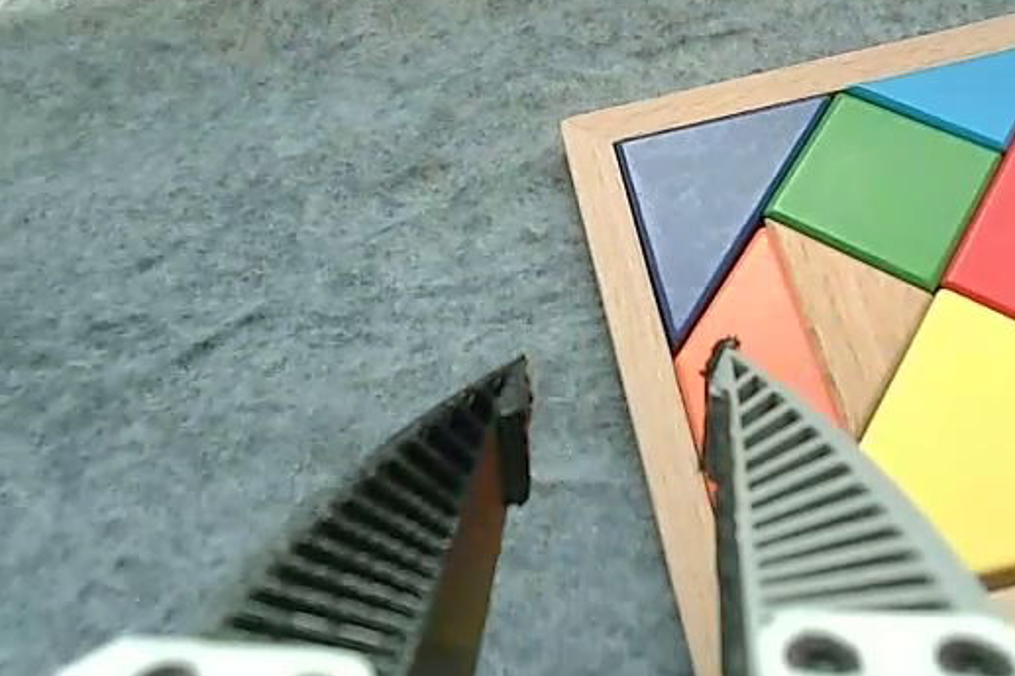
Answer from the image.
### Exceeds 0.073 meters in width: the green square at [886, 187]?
No.

